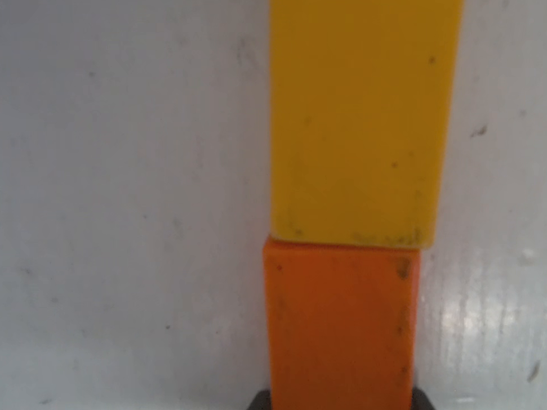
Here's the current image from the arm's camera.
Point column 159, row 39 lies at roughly 71 millimetres from the camera.
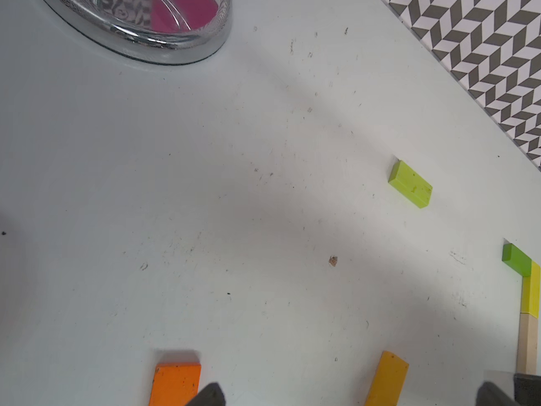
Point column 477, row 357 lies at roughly 315 millimetres from the camera.
